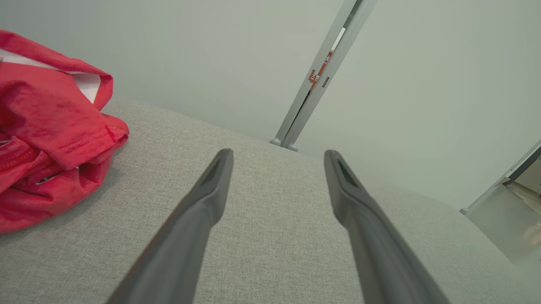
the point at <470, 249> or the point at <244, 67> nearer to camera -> The point at <470, 249>.
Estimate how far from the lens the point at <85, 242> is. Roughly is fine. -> 7 inches.
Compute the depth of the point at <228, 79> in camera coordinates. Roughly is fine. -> 26 inches.
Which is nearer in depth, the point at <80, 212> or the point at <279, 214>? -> The point at <80, 212>.
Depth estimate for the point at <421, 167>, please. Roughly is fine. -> 36 inches.
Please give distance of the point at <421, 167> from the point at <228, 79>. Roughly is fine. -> 33 inches.
